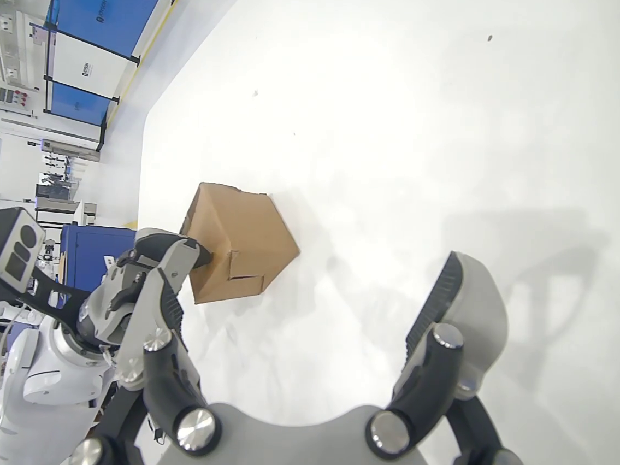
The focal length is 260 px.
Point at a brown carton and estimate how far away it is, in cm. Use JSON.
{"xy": [242, 239], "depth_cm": 22.4}
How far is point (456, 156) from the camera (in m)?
0.17
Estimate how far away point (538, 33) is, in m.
0.14
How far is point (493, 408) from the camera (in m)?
0.15
